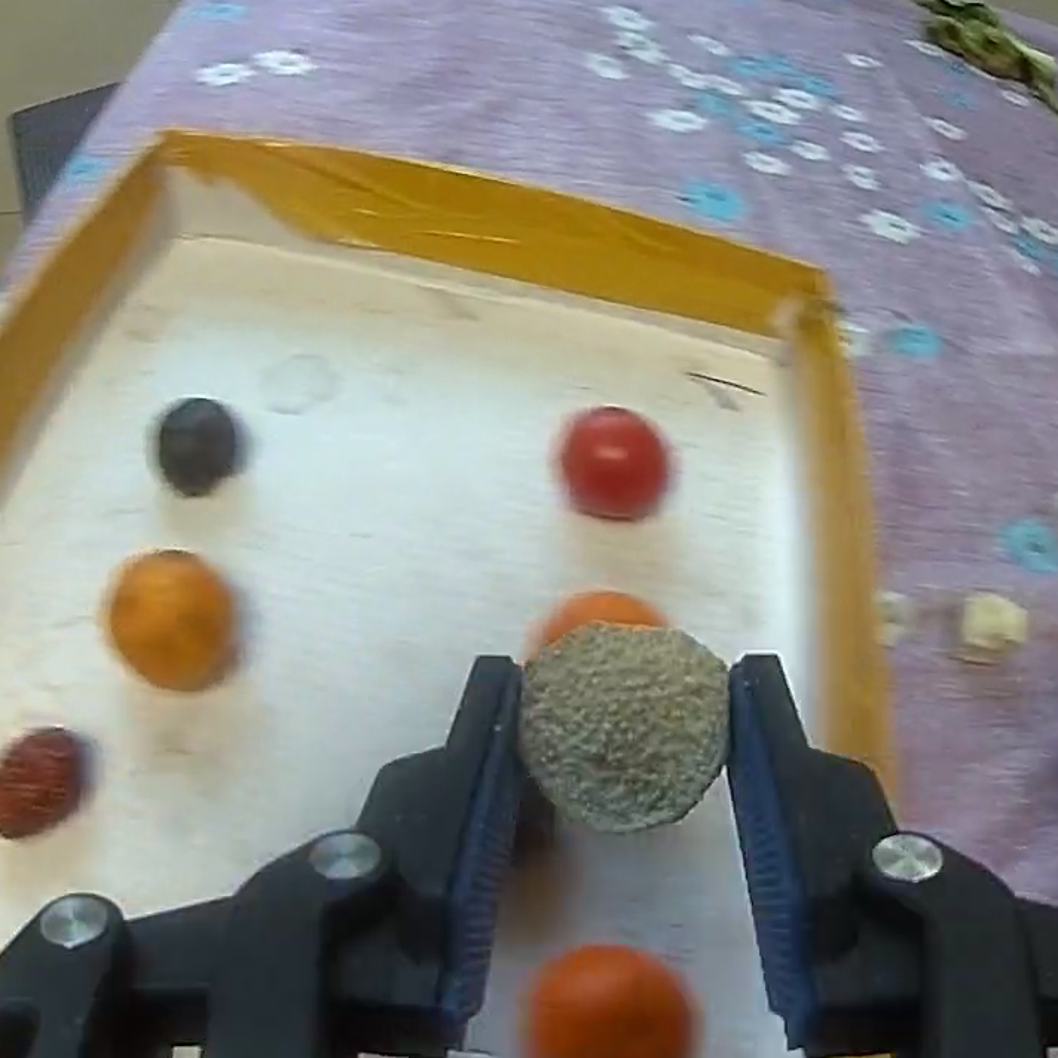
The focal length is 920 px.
Could you tell me the width of the red tomato at (614,458)?
Options: 0.6 inches | 1.2 inches
1.2 inches

Which is nearest the camera out of the shallow yellow-rimmed tray and the red tomato at (614,458)?
Options: the shallow yellow-rimmed tray | the red tomato
the red tomato

